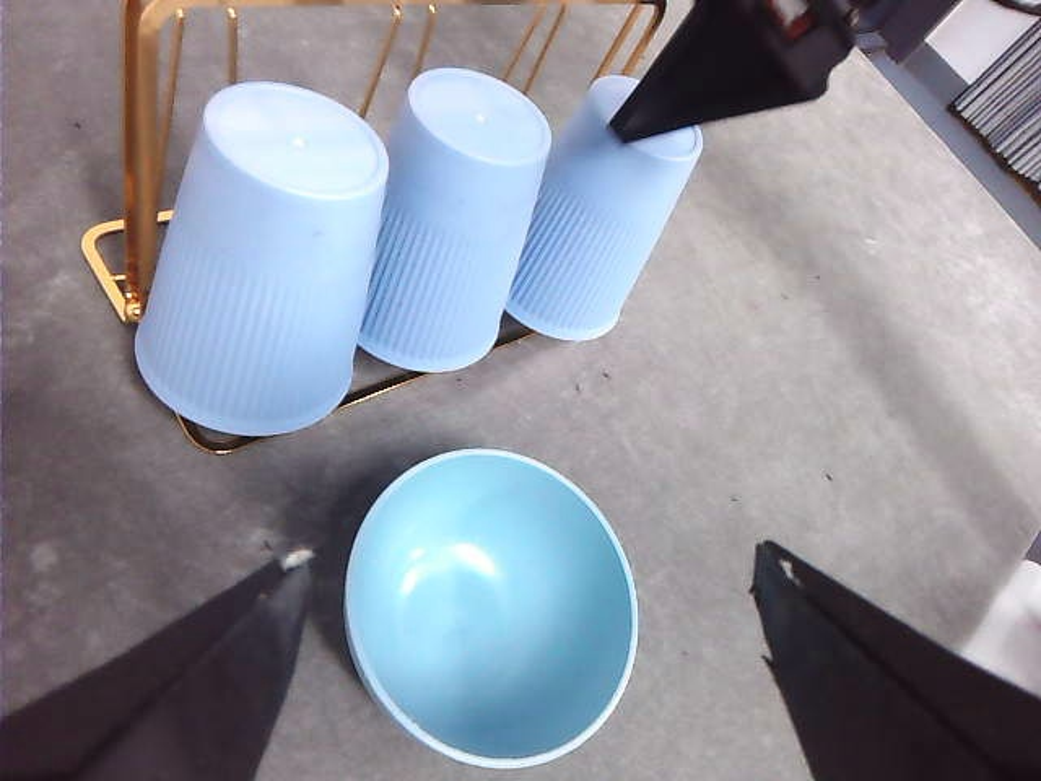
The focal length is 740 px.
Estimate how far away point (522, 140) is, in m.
0.280
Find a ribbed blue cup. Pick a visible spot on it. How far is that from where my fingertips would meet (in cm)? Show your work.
Where the fingertips would meet: pixel (538, 569), depth ≈ 12.3 cm
Ribbed blue cup: pixel (248, 334), depth ≈ 25.5 cm
Forward = object depth - fingertip depth = 25.5 - 12.3 = 13.2 cm
Right of the fingertips ≈ -9.9 cm
Down from the fingertips ≈ -4.9 cm
Distance = √(forward² + right² + down²) = √(13.2² + (-9.9)² + (-4.9)²) = 17.2 cm
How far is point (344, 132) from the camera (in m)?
0.245
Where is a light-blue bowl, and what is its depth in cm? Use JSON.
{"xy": [490, 601], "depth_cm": 33.1}
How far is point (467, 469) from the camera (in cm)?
31.5
